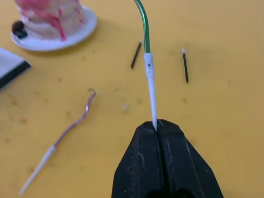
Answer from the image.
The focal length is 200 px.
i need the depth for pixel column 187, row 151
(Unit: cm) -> I'd say 7 centimetres.
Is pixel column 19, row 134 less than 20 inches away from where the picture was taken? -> Yes
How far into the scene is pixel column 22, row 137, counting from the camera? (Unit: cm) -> Depth: 20 centimetres.
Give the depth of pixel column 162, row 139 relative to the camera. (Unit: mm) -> Roughly 75 millimetres from the viewpoint.
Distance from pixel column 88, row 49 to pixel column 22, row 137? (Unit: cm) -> The distance is about 15 centimetres.
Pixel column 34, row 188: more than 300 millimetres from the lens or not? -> No
